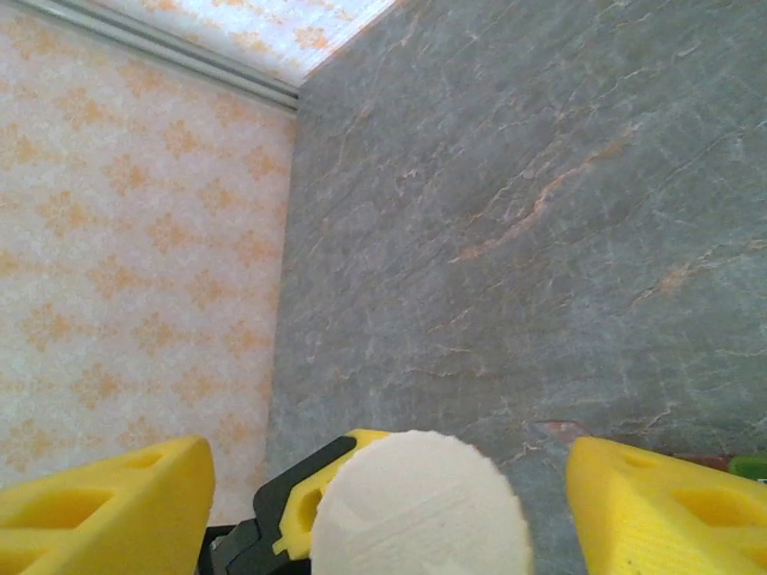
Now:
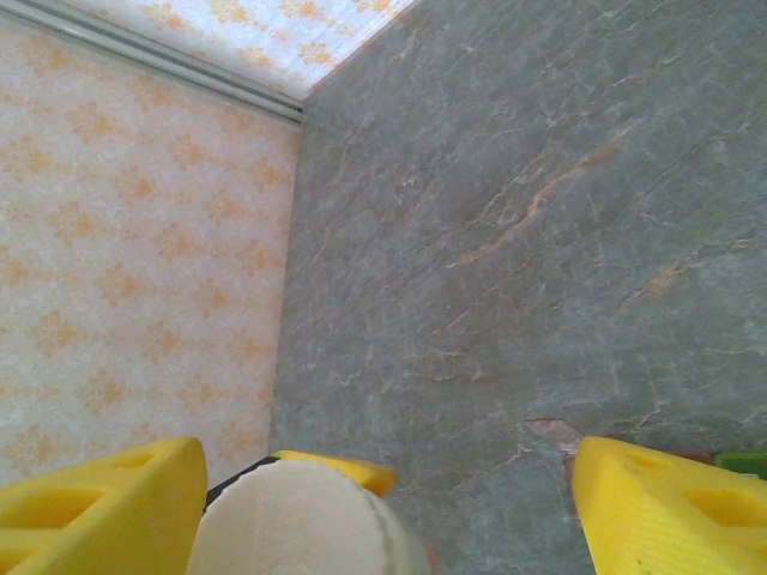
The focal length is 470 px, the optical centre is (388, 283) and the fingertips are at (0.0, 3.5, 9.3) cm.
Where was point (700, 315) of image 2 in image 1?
[713, 316]
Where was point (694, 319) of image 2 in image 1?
[707, 320]
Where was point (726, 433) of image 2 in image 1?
[739, 435]
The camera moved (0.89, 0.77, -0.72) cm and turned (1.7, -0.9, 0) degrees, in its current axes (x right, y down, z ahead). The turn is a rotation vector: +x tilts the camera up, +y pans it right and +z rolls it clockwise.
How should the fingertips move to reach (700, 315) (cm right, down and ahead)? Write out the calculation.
In image 1: (713, 316)
Lens distortion: small
Without the rotation = (713, 316) rotated by (-1.7, 0.9, 0) degrees = (725, 330)
Parallax in x = 725 − 700 = 25 px
Pixels from centre = 725 − 388 = 337 px
Depth = (focal length × move right − pixels from centre × move ahead) / parallax = (470 × 0.89 − 337 × (-0.72)) / 25 = (418.3 − (-242.64)) / 25 = 660.94 / 25 = 26.4 cm
Right of the camera ≈ 17.7 cm
Down from the camera ≈ 1.8 cm
Offset = (right, down, depth) − fingertips = (17.7, 1.8, 26.4) − (0.0, 3.5, 9.3) = (17.7, -1.7, 17.1) cm
If I closed now, would that point be between the fingertips? no
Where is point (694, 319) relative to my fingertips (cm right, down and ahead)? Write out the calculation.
In image 1: (707, 320)
Lens distortion: small
Without the rotation = (707, 320) rotated by (-1.7, 0.9, 0) degrees = (719, 335)
Parallax in x = 719 − 694 = 25 px
Pixels from centre = 719 − 388 = 331 px
Depth = (focal length × move right − pixels from centre × move ahead) / parallax = (470 × 0.89 − 331 × (-0.72)) / 25 = (418.3 − (-238.32)) / 25 = 656.62 / 25 = 26.3 cm
Right of the camera ≈ 17.4 cm
Down from the camera ≈ 2.0 cm
Offset = (right, down, depth) − fingertips = (17.4, 2.0, 26.3) − (0.0, 3.5, 9.3) = (17.4, -1.5, 17.0) cm
If I closed now, would that point be between the fingertips? no
